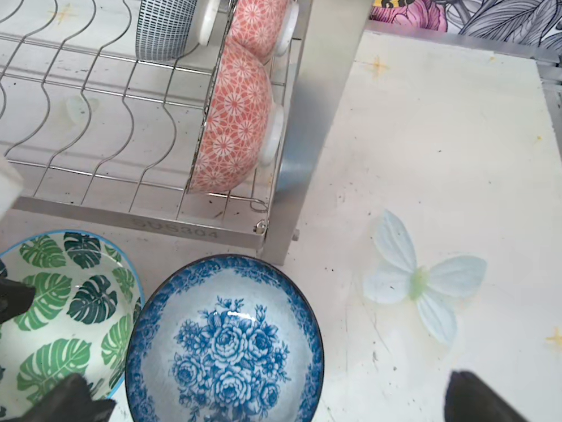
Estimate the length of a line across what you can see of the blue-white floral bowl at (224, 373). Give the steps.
Physical size ≈ 11.8 cm
Edge pixels: (128, 356), (322, 381)
Size in the image = √((322 − 128)² + (381 − 356)²) = 196 px
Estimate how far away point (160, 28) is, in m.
0.326
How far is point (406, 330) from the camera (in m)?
0.319
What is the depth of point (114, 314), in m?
0.295
